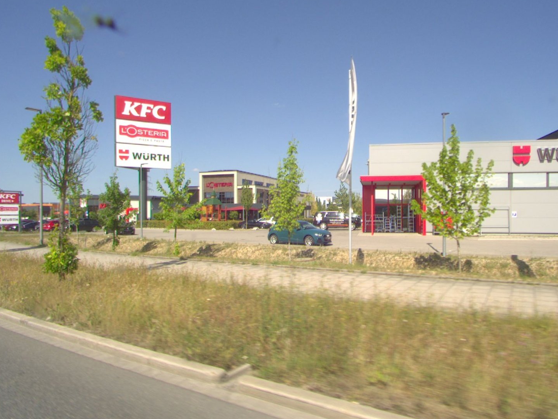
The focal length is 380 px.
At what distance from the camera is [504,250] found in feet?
57.2

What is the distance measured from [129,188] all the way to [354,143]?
18.3 metres

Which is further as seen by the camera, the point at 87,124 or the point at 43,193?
the point at 43,193

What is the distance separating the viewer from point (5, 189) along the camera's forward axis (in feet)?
140

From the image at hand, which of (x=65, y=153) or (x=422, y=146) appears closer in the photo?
(x=65, y=153)

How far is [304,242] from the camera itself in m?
21.6

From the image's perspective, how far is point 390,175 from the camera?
2787 centimetres

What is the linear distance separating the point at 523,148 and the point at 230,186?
51458 mm

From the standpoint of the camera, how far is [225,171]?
70176 millimetres

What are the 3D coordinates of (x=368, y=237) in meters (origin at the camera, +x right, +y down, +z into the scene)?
(6.52, 1.93, 26.99)

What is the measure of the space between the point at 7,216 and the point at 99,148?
41641 millimetres

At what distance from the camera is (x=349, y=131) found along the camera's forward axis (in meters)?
13.6

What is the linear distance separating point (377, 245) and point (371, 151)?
9.79m

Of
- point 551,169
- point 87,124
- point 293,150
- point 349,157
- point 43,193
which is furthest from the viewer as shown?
point 551,169

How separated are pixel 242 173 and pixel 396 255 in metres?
56.2

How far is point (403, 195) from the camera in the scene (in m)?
32.5

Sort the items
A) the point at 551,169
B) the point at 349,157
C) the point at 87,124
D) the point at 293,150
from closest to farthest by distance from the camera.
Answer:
the point at 87,124 < the point at 349,157 < the point at 293,150 < the point at 551,169

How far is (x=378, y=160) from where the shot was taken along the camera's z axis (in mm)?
28743

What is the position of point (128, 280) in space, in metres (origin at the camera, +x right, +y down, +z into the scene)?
(-2.76, 1.27, 7.27)

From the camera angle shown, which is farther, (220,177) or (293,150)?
(220,177)

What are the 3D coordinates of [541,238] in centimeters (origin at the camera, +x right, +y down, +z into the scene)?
(1716, 182, 2341)

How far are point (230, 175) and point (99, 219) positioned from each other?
45980 mm

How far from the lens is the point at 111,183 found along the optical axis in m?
25.7
